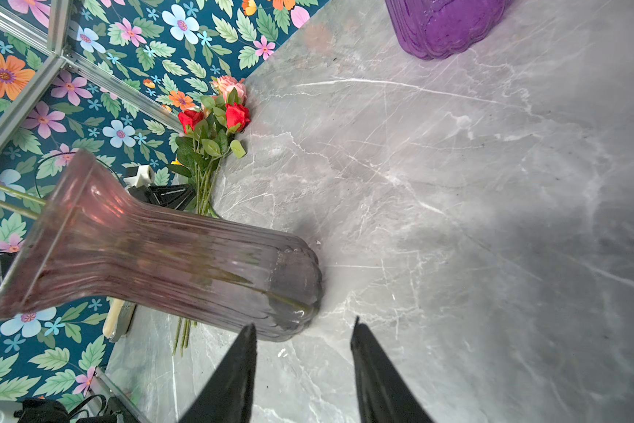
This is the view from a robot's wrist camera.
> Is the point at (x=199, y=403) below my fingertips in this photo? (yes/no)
yes
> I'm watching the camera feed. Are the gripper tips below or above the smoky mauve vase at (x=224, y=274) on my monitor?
below
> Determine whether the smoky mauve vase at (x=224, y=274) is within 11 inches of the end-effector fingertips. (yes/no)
yes
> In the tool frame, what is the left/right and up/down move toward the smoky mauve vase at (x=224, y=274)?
2.3 inches to the left / 1.8 inches down
